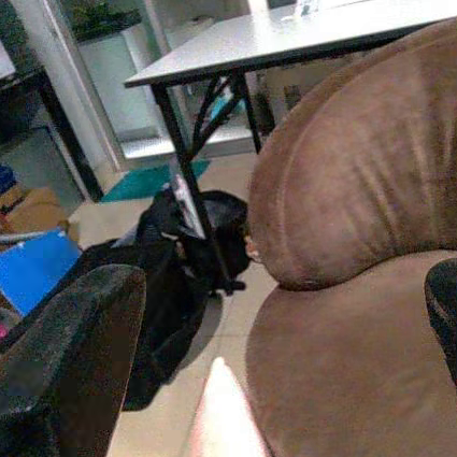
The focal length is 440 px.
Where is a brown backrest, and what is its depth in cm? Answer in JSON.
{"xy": [448, 141], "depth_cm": 71.0}
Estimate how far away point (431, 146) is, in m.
0.721
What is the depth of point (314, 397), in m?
0.589
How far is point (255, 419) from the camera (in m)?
0.638
